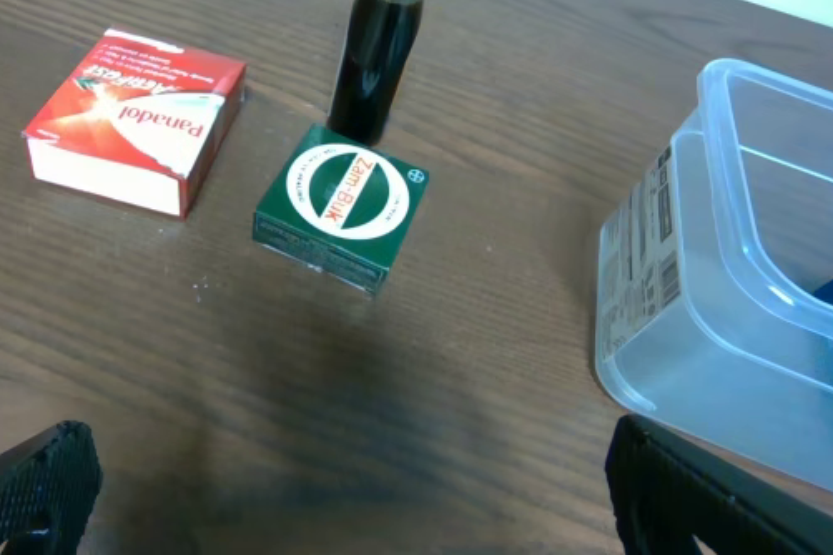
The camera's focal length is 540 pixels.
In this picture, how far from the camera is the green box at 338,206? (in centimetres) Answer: 23.6 centimetres
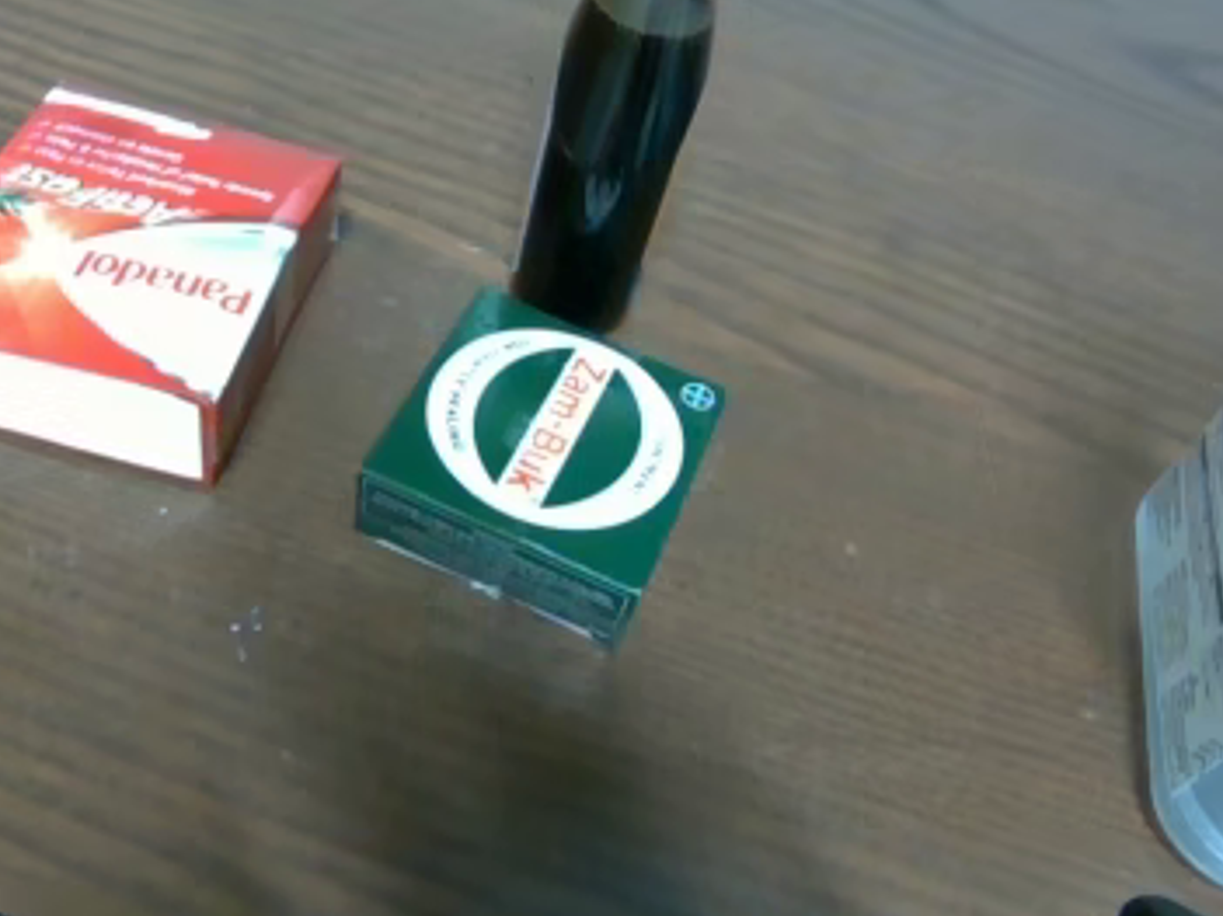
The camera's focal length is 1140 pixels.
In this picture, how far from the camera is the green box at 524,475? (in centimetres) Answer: 23.4 centimetres
